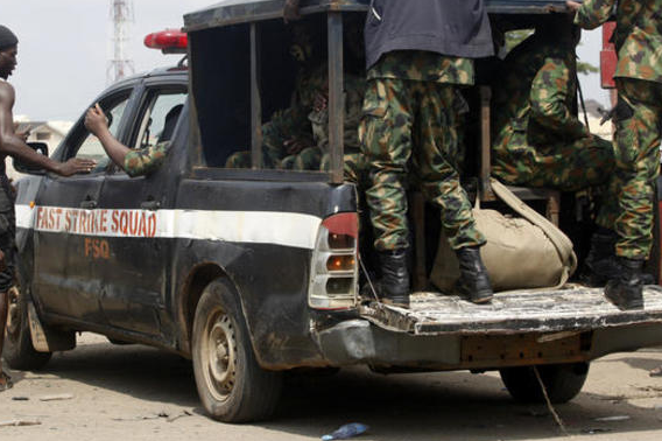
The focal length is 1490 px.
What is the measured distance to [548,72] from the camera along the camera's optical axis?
7685 mm

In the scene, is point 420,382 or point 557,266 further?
point 420,382

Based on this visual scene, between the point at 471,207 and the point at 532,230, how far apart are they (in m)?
0.35

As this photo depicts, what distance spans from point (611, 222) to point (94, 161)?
3.19 meters

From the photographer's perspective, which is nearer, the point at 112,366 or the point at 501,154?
the point at 501,154

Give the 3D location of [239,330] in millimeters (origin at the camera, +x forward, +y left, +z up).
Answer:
(7355, 452, -544)

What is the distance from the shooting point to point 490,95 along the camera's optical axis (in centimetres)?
774

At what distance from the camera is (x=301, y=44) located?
7.94 metres

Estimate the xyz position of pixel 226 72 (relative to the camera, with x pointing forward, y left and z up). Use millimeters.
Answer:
(8152, 573, 811)

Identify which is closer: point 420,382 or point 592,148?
point 592,148

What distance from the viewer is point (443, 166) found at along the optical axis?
23.5 ft

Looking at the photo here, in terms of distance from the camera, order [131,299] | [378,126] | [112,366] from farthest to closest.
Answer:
[112,366], [131,299], [378,126]

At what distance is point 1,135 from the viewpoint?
28.6 ft

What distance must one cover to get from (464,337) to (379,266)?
582mm

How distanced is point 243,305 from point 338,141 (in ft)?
3.28

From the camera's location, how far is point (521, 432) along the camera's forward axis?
24.4ft

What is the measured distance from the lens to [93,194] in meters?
8.85

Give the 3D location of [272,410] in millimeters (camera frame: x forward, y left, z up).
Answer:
(7550, 298, -958)

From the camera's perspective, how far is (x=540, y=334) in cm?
698

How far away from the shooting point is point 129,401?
28.4 feet

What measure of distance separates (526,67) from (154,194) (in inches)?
84.0

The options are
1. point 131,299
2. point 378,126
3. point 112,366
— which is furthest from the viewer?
point 112,366

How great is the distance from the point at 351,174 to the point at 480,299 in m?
0.85
